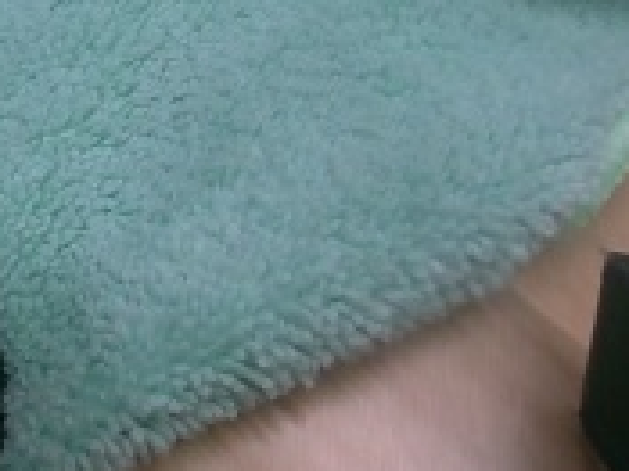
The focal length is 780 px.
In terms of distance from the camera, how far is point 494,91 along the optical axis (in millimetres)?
113

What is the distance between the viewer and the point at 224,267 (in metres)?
0.10

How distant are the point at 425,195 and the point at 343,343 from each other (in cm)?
2.3

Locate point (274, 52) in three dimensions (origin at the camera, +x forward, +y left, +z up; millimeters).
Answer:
(117, 6, 27)

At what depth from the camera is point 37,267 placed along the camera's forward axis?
0.10m

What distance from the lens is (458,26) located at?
12.2cm

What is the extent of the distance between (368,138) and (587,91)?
3.2 cm

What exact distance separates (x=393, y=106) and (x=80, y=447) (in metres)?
0.06

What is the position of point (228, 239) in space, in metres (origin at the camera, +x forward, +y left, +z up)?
(0.099, 0.011, 0.000)

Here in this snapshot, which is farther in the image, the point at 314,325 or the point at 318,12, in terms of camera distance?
the point at 318,12

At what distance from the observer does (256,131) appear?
0.356ft

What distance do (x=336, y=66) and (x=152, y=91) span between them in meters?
0.03

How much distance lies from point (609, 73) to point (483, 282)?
0.04 m

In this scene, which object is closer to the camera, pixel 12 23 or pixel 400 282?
pixel 400 282

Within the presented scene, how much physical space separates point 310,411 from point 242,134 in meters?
0.04

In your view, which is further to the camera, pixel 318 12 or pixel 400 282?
pixel 318 12

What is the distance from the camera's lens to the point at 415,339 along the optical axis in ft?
0.33

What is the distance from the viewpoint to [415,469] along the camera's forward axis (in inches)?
3.99

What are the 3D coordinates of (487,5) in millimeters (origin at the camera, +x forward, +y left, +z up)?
(125, -26, 35)

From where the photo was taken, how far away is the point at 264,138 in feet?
0.35

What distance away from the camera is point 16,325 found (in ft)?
0.30
